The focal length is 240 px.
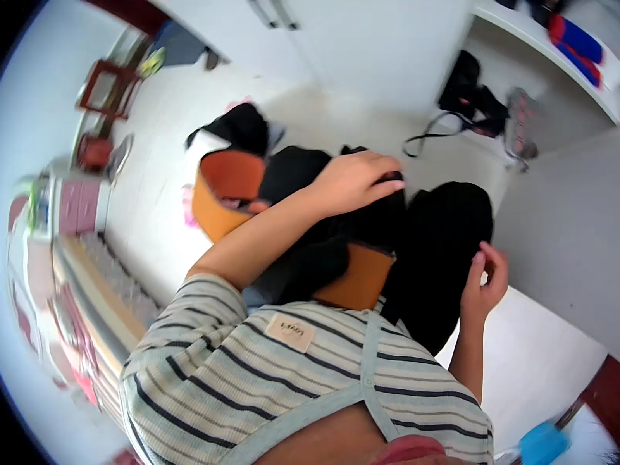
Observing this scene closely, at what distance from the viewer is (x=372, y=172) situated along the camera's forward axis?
28.6cm

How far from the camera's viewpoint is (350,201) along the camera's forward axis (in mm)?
291

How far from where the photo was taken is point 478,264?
0.807 ft

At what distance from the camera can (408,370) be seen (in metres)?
0.19

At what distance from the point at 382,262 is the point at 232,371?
293 millimetres

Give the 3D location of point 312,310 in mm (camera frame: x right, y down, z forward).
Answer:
(2, 84, 245)

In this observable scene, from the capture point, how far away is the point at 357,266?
14.88 inches

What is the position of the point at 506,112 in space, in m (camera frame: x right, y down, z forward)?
(0.606, -0.384, 0.481)

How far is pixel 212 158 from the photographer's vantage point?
17.34 inches

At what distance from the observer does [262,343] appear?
190 mm

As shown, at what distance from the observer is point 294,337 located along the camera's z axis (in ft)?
0.66

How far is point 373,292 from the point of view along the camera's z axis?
1.219 ft

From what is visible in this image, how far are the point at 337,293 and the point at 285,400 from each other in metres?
0.24

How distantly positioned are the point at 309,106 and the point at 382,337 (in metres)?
0.80

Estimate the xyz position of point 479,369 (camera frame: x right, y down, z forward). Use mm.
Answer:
(273, 232, 268)
